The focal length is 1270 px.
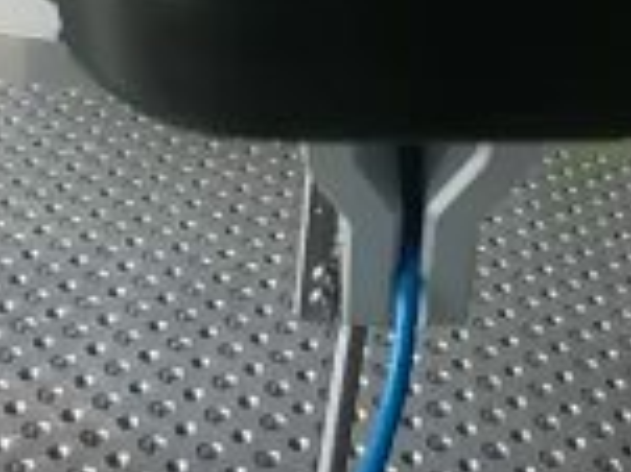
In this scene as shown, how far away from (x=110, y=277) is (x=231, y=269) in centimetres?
5.1

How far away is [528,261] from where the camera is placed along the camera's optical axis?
0.568m

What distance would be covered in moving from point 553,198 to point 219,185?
0.537 feet

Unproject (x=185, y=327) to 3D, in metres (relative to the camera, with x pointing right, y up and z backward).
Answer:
(-0.051, -0.036, -0.495)

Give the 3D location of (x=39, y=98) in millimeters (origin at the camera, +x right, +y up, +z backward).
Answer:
(-143, 72, -660)

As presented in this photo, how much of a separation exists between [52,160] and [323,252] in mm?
336

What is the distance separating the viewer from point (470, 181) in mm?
147

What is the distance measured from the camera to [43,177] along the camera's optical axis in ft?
1.927

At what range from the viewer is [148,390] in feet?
1.503

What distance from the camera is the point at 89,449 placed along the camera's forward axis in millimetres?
428

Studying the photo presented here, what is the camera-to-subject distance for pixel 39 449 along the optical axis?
425 mm

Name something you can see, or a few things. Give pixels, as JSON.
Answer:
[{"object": "thin blue cable", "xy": [378, 444]}]

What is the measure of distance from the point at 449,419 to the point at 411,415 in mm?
14

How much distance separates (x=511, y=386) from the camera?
485mm

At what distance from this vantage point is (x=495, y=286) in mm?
546
